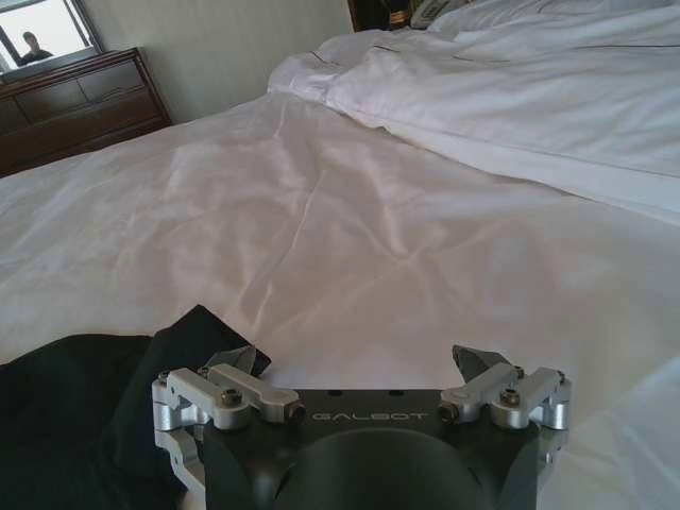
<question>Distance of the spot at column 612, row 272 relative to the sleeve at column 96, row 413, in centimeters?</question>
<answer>Approx. 41.7 centimeters</answer>
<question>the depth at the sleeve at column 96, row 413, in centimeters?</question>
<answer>Approx. 33.0 centimeters</answer>
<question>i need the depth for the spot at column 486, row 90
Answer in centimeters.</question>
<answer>Approx. 51.9 centimeters</answer>
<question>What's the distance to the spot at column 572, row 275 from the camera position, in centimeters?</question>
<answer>Approx. 32.1 centimeters</answer>
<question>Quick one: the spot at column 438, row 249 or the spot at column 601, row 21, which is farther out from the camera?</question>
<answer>The spot at column 601, row 21</answer>
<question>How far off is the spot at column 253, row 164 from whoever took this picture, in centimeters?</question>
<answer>Approx. 74.1 centimeters</answer>
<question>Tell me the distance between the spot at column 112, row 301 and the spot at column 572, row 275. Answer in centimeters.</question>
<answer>Approx. 47.9 centimeters</answer>
